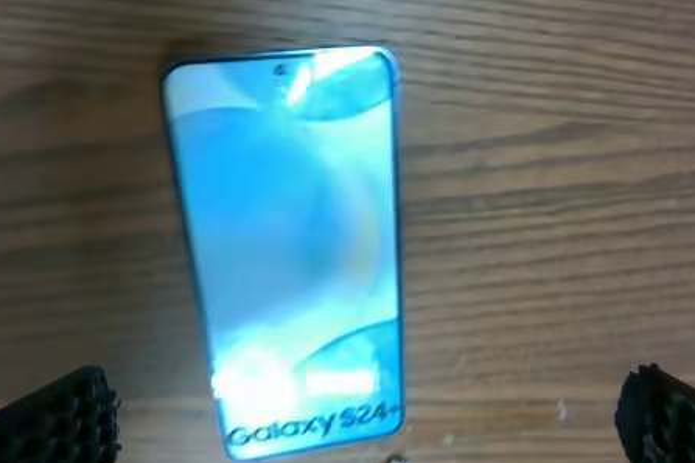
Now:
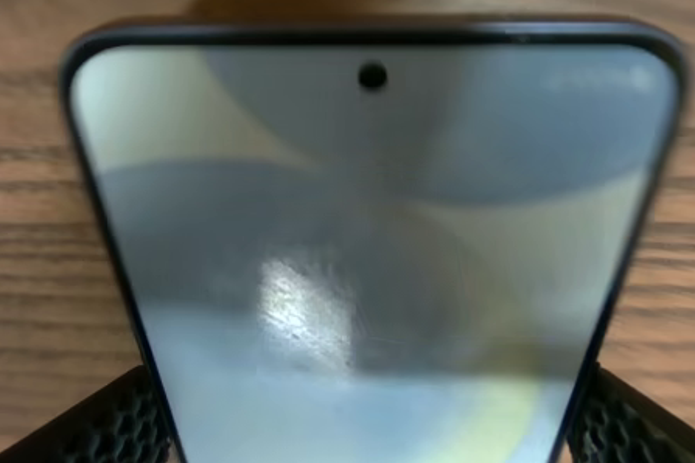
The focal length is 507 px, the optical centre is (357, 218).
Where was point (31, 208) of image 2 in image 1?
[53, 236]
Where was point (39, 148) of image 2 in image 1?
[58, 196]
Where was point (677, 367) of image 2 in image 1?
[468, 282]
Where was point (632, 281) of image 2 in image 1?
[432, 234]
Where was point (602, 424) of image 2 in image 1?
on the gripper
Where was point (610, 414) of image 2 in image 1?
on the gripper
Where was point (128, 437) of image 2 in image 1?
on the gripper
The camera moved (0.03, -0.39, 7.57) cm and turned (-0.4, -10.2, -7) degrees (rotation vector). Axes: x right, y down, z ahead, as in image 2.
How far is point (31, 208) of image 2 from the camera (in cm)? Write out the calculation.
Match in image 1: (53, 236)
Lens distortion: small
With the camera's turn undone = (53, 236) rotated by (0.4, 10.2, 7) degrees = (165, 202)
Disparity in x = 165 - 31 = 134 px
Pixels from centre = 165 - 357 = -192 px
Depth = (focal length * move right - pixels from centre * move ahead) / disparity = (507 * 0.03 - (-192) * 7.57) / 134 = (15.21 - (-1453.44)) / 134 = 1468.65 / 134 = 11.0 cm
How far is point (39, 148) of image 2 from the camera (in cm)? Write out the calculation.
Match in image 1: (58, 196)
Lens distortion: small
With the camera's turn undone = (58, 196) rotated by (0.4, 10.2, 7) degrees = (173, 166)
Disparity in x = 173 - 39 = 134 px
Pixels from centre = 173 - 357 = -184 px
Depth = (focal length * move right - pixels from centre * move ahead) / disparity = (507 * 0.03 - (-184) * 7.57) / 134 = (15.21 - (-1392.88)) / 134 = 1408.09 / 134 = 10.5 cm
